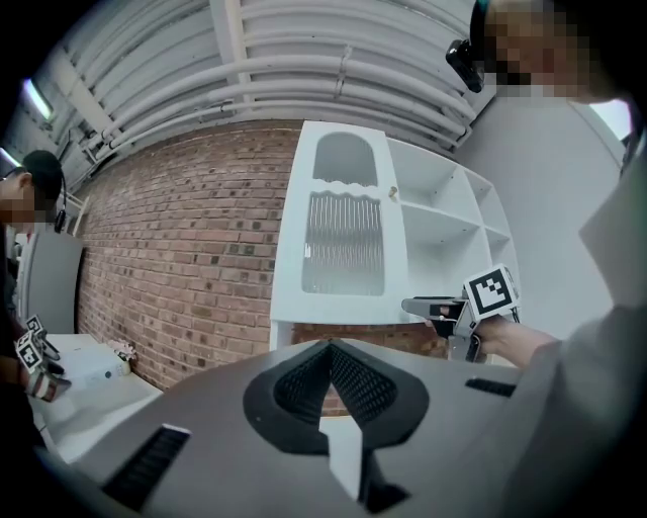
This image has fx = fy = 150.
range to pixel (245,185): 69 cm
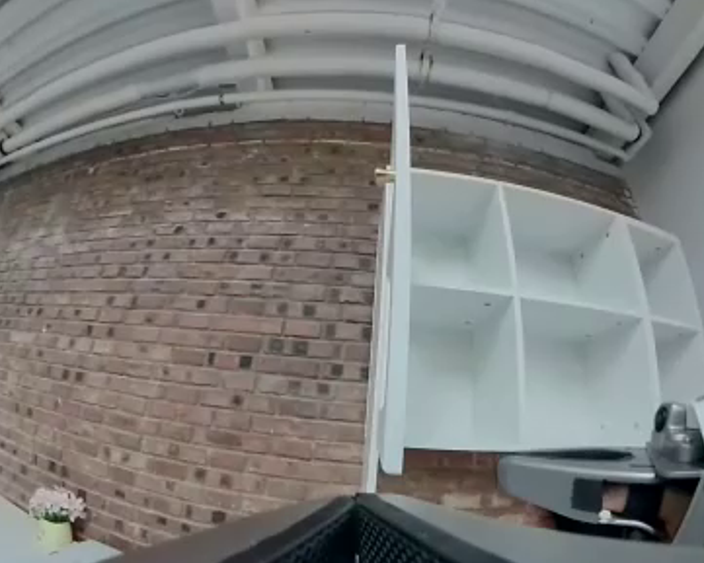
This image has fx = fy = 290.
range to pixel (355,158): 116 cm
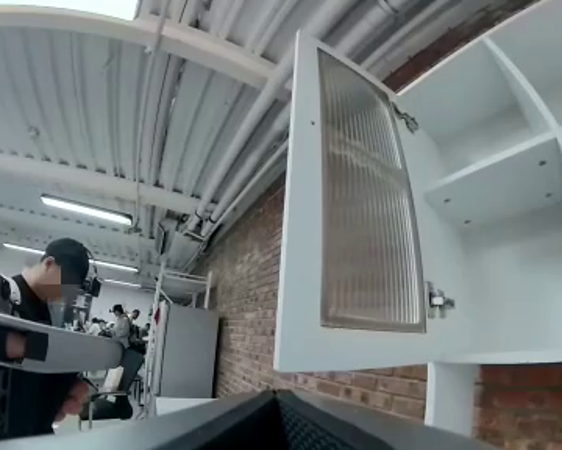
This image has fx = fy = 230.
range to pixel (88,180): 236 cm
